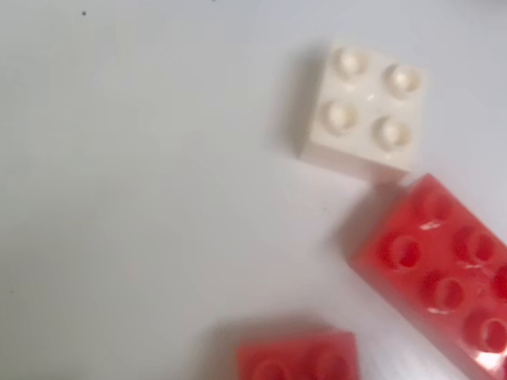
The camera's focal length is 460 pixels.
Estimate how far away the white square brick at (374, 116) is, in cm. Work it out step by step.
Real size ≈ 3.2 cm
Endpoints: (314, 101), (421, 128)
Size in pixels = √((421 - 314)² + (128 - 101)²) = 110 px
Distance = focal length · real size / size in pixels = 460 · 3.2 / 110 = 13.4 cm
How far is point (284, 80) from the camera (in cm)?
14.9
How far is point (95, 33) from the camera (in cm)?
14.0
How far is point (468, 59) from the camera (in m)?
0.16
